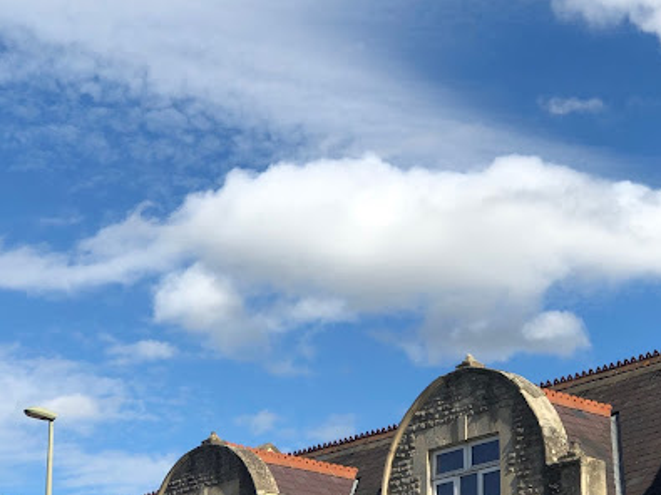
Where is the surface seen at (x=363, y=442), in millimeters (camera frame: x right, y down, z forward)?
(658, 3832, 28978)

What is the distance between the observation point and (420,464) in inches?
937

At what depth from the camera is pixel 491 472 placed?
22.9 m

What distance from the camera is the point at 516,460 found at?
73.5ft

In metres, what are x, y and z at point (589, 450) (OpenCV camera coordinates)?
(4.01, 3.14, 22.73)

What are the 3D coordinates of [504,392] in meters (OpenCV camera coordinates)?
(2.70, 2.25, 22.88)

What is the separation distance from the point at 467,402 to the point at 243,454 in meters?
5.30

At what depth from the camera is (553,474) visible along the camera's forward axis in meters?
21.7

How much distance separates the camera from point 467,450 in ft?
76.8

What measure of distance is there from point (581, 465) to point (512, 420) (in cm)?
169

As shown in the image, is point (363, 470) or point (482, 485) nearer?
point (482, 485)

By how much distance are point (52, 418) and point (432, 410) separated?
21.0ft

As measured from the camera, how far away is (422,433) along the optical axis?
24.0 meters

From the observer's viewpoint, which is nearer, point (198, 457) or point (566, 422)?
point (566, 422)

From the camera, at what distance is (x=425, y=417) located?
24.0 m

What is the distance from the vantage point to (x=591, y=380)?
25789 millimetres

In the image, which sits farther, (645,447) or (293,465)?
(293,465)

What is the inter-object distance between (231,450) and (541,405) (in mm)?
6860

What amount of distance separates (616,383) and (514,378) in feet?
10.1

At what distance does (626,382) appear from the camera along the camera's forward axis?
82.1ft

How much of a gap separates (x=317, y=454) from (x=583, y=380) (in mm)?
6545
